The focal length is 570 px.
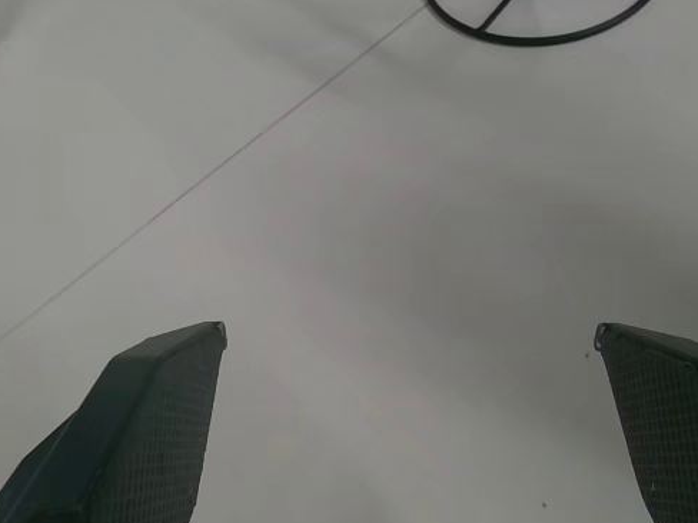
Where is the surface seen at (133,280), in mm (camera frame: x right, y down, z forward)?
(-109, 10, 287)

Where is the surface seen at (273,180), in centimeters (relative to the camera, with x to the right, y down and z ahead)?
(-3.8, -4.1, 29.4)

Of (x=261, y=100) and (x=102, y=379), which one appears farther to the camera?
(x=261, y=100)

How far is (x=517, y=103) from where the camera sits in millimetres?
277

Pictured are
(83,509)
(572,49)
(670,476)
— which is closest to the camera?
(83,509)

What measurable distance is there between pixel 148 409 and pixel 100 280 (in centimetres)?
24.8

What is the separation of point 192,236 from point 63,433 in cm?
23.5

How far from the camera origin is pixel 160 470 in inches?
2.75

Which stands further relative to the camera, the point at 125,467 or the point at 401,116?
the point at 401,116

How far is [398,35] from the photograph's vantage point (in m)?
0.320

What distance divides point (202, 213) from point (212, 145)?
45 mm

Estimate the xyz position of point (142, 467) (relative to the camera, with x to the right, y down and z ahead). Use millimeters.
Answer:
(-24, 24, 65)

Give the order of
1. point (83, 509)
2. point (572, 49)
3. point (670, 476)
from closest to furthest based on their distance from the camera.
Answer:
point (83, 509) < point (670, 476) < point (572, 49)

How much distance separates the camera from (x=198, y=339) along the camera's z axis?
0.087 metres

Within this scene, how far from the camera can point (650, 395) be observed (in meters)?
0.084

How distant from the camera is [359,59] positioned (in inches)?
12.56

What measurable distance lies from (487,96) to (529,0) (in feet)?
0.214

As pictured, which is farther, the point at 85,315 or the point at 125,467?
the point at 85,315

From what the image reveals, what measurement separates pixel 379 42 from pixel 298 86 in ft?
0.170

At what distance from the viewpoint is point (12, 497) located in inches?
2.25

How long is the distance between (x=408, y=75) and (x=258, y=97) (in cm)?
8.5

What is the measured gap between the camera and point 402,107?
29.5 centimetres

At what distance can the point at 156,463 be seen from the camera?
69 millimetres
